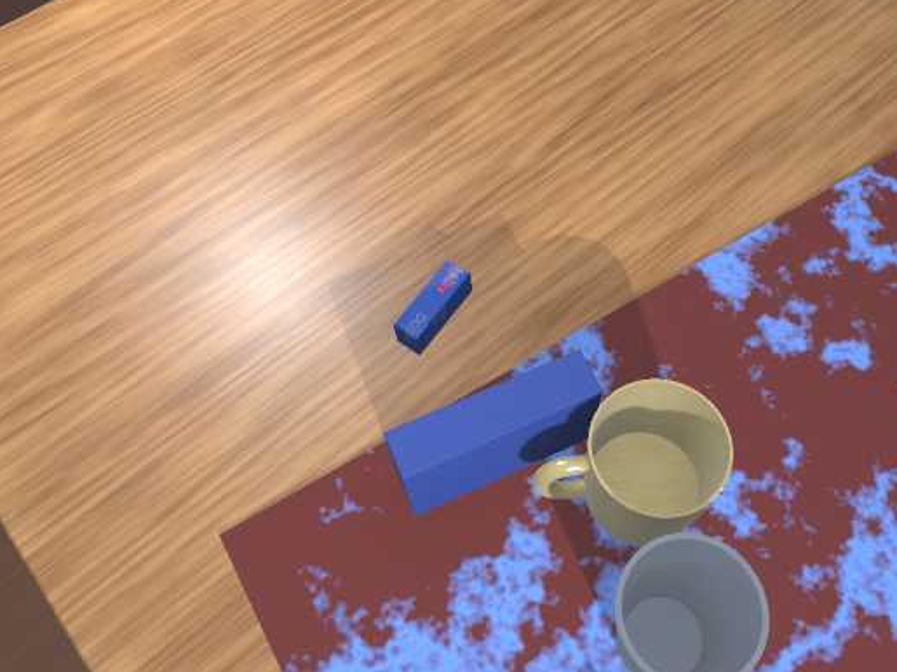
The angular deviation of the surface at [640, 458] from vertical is 90 degrees.
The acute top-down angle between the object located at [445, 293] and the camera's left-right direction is 54 degrees.
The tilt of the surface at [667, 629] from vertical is 90 degrees.
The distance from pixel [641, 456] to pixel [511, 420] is 10 centimeters.
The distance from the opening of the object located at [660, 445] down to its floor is 7 centimeters.
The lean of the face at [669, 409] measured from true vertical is 3 degrees.
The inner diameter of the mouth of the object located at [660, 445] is 7 centimeters.
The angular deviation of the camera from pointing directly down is 26 degrees.
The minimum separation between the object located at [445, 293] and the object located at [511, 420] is 7 centimeters.
